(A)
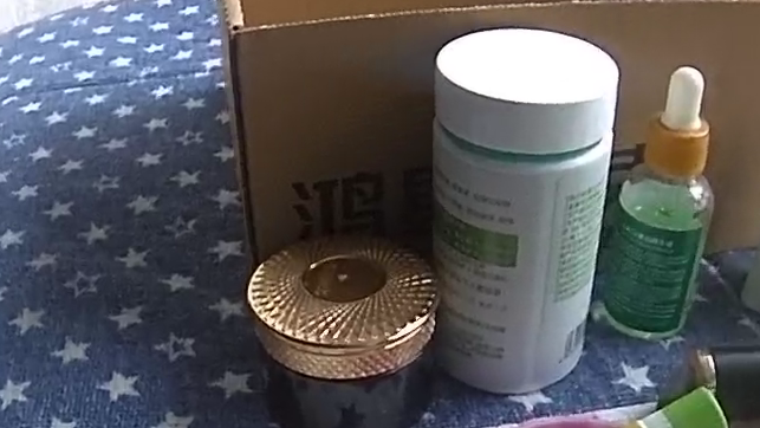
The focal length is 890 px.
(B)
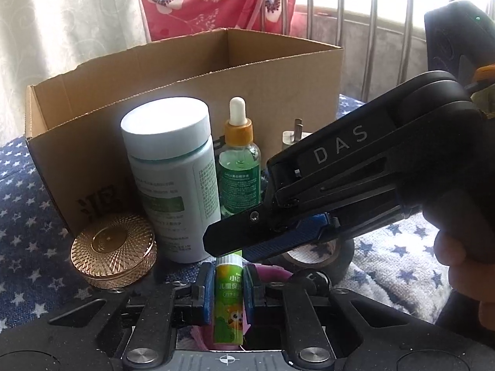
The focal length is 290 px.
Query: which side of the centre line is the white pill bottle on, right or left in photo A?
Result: right
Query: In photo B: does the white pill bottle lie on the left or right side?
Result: left
